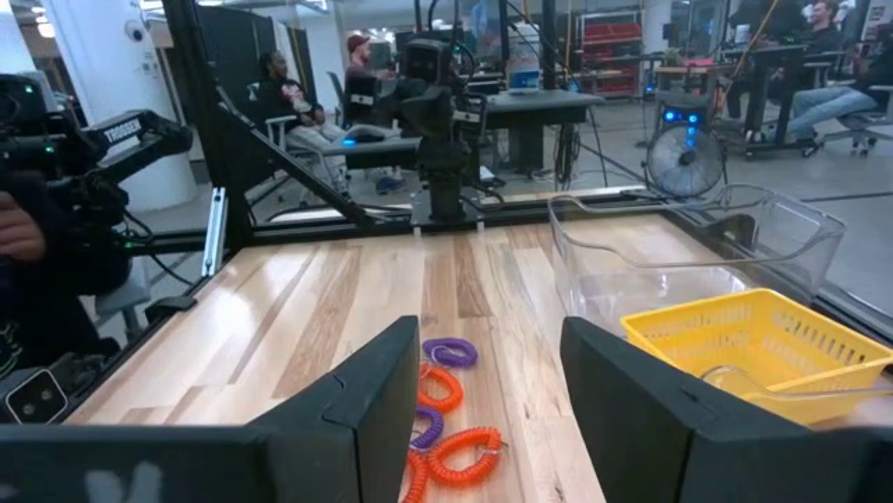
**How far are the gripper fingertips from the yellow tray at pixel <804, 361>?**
0.398 m

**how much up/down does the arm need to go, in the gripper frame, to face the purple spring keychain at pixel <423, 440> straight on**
Down 0.198 m

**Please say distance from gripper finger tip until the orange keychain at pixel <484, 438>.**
0.267 m

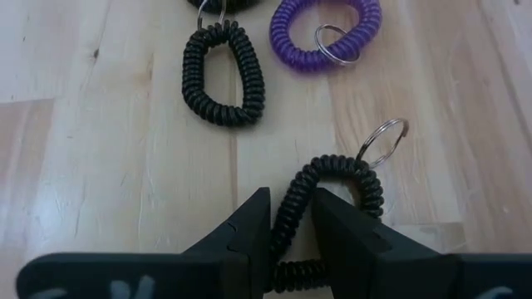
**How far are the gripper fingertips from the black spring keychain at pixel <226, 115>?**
0.042 m

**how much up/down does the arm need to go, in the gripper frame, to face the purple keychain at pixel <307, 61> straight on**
Up 0.052 m

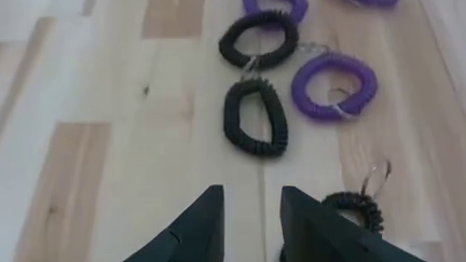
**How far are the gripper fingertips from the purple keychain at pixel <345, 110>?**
0.128 m

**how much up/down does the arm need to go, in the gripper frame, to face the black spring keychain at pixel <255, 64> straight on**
Up 0.020 m

